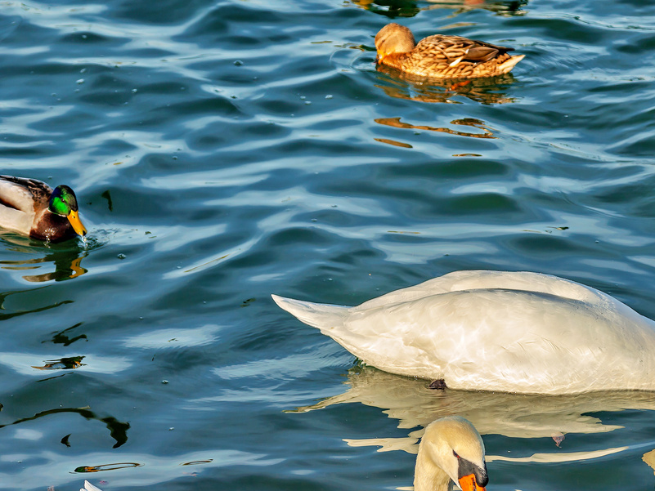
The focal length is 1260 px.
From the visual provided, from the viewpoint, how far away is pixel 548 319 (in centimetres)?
738

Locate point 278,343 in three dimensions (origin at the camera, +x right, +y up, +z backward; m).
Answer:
(-0.32, -0.64, -8.25)

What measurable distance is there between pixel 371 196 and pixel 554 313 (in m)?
3.13

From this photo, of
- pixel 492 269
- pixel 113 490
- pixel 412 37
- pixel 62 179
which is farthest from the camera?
pixel 412 37

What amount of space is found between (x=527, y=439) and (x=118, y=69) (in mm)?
7069

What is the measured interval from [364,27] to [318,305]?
7.18m

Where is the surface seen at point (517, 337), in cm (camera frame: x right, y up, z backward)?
(111, -54, -742)

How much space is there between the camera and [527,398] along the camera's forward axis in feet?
24.9

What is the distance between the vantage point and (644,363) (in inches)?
297

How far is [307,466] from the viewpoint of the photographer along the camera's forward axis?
6792mm

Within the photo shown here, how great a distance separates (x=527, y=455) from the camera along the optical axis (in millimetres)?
6946

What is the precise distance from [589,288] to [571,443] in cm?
109

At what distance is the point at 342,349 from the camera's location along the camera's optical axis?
8308 mm

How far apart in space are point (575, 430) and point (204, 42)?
25.4 ft

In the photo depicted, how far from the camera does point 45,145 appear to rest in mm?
11422

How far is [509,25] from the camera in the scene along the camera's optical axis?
47.7 feet

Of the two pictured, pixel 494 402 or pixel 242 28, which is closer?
pixel 494 402

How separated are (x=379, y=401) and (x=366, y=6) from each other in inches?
341

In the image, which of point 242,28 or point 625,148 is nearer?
point 625,148

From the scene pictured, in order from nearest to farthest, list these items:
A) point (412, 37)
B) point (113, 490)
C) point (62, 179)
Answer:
point (113, 490), point (62, 179), point (412, 37)

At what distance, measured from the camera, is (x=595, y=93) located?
40.1ft

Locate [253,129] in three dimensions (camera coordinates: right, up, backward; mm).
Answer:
(-678, 1065, -11640)
